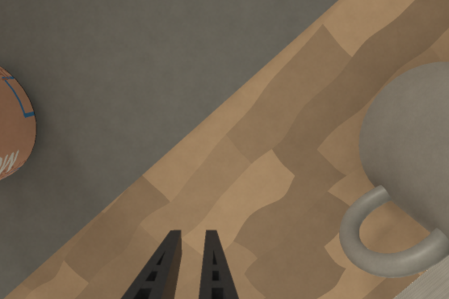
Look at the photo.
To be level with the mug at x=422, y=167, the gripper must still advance 2 centimetres.
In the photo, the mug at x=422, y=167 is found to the right of the gripper.
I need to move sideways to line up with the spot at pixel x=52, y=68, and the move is 9 centimetres left.
